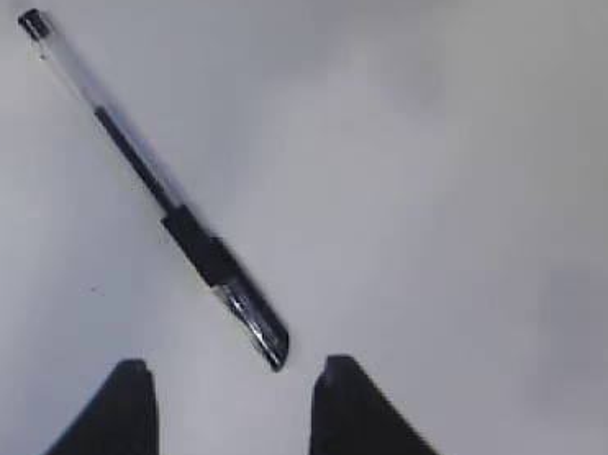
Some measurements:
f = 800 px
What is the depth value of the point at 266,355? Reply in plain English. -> The point at 266,355 appears at a camera distance of 28.9 centimetres.
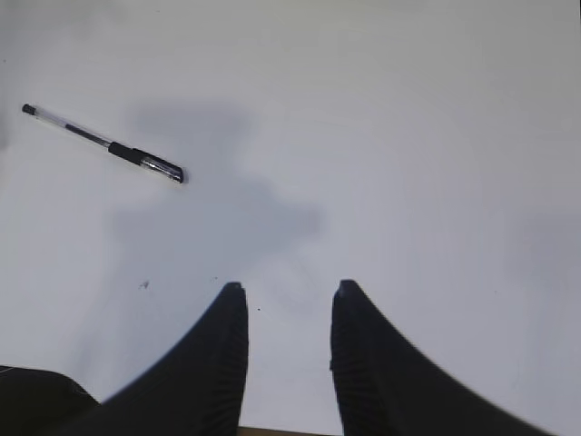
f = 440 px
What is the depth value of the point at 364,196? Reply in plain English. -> The point at 364,196 appears at a camera distance of 39.7 centimetres.
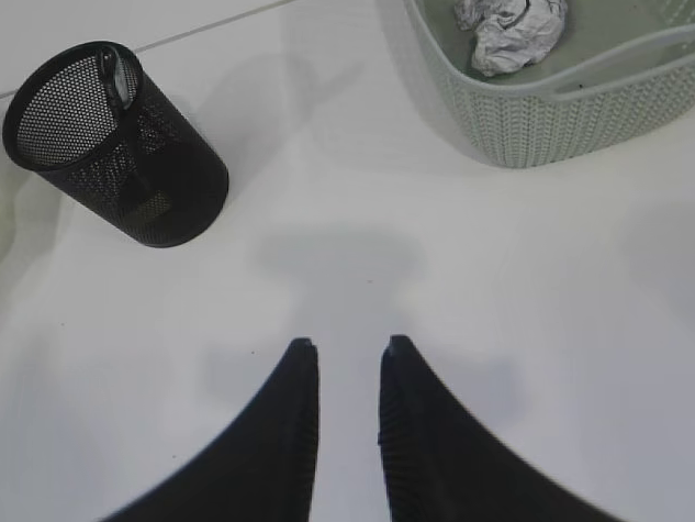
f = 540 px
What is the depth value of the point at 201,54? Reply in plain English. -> The point at 201,54 appears at a camera distance of 42.2 centimetres.
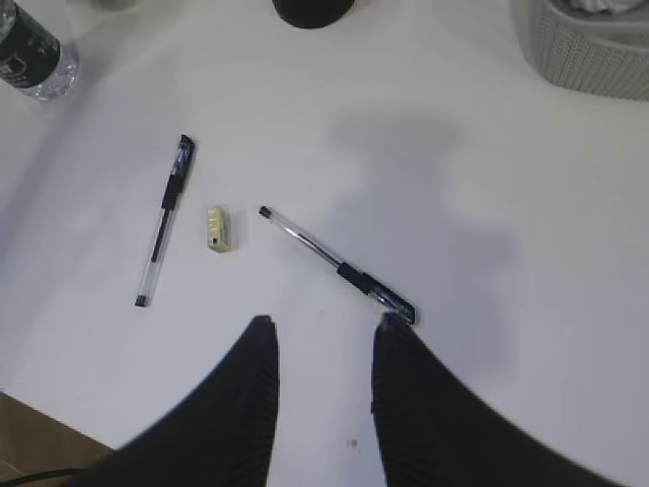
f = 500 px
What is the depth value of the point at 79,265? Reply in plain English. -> The point at 79,265 appears at a camera distance of 43.3 centimetres.
